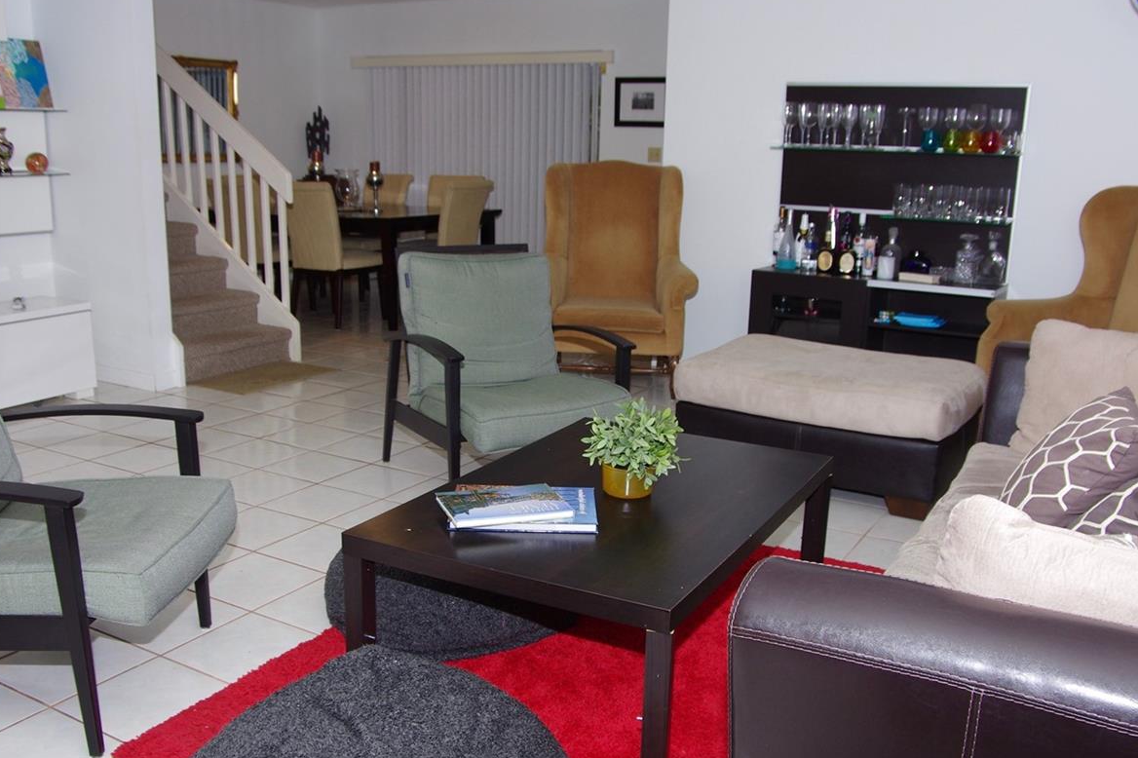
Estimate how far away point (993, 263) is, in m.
4.83
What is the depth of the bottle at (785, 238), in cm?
555.3
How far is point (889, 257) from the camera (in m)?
5.15
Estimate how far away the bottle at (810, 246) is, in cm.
544.9
